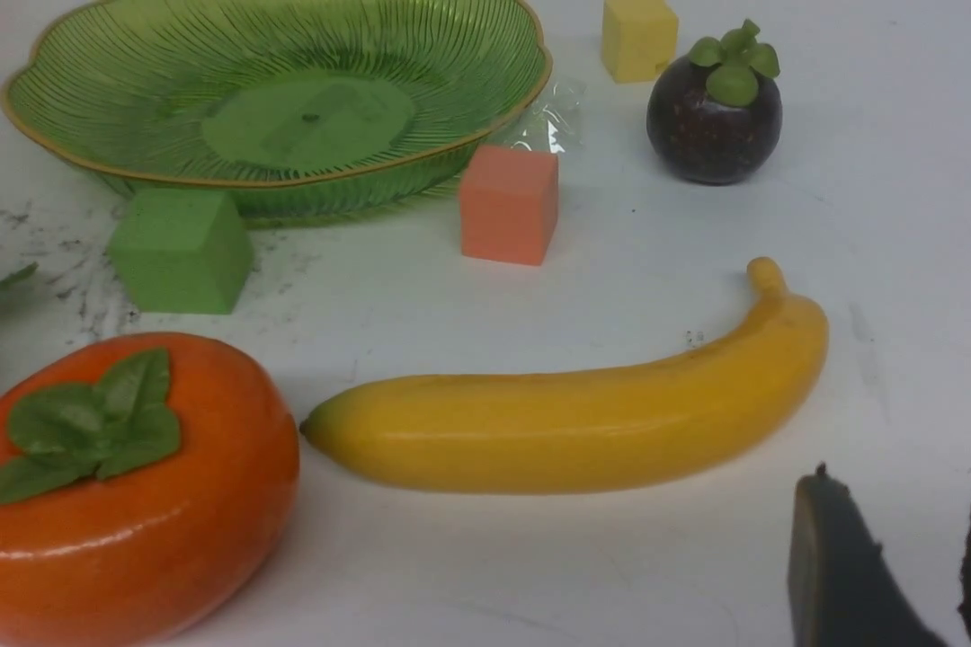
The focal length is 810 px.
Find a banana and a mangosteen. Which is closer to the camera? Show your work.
Banana: pixel (576, 423), depth ≈ 25.4 cm
Mangosteen: pixel (713, 118), depth ≈ 37.3 cm
Compare the depths: 25.4 < 37.3
Answer: banana
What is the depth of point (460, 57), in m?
0.469
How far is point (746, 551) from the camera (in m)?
0.258
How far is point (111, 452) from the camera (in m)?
0.200
